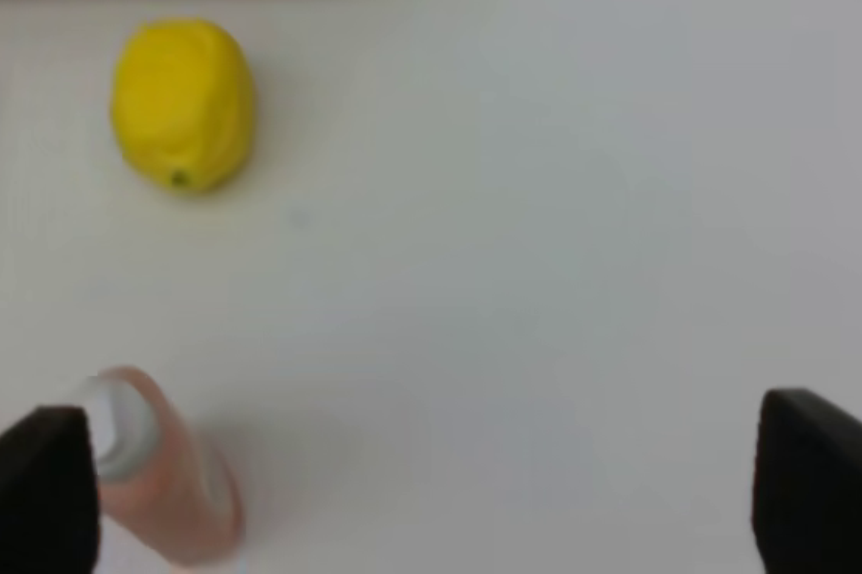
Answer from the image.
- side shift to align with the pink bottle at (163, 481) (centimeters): left 7
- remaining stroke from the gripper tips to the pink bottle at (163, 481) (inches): 5
